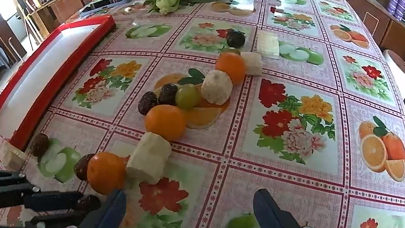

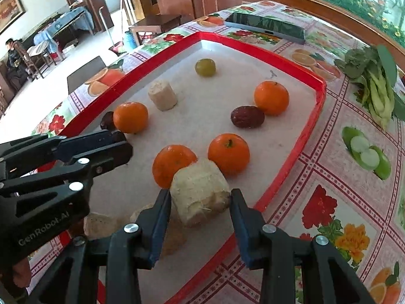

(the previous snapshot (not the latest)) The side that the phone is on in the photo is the left.
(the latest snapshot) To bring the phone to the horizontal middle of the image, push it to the left.
